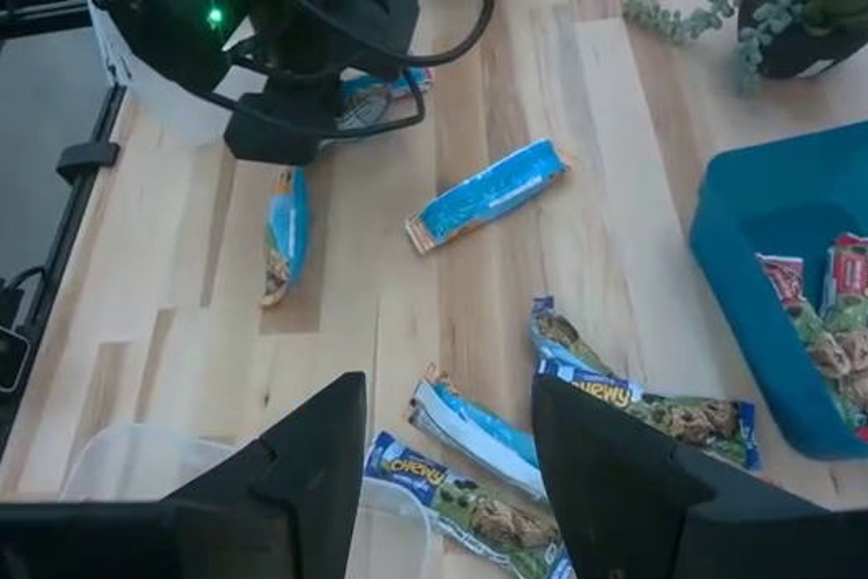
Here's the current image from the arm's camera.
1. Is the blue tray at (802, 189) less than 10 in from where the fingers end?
No.
